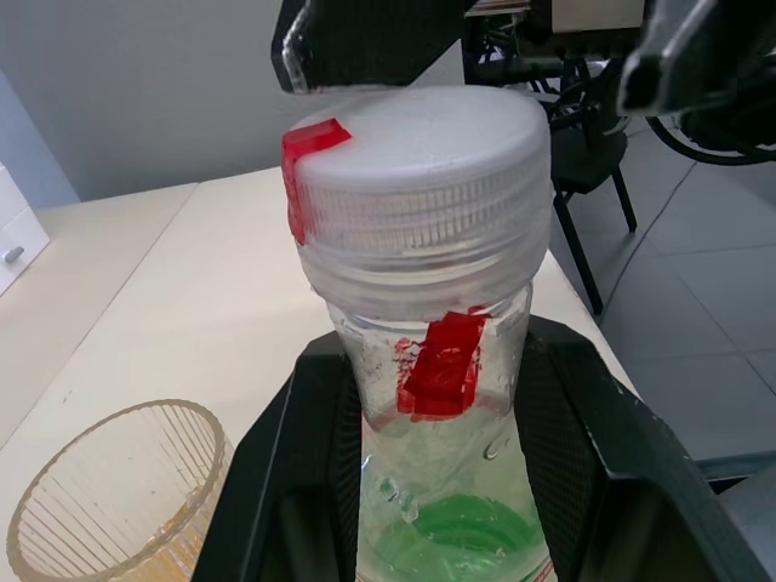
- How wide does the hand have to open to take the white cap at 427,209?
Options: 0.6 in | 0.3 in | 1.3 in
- 1.3 in
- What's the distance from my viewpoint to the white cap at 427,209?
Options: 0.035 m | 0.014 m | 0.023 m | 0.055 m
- 0.055 m
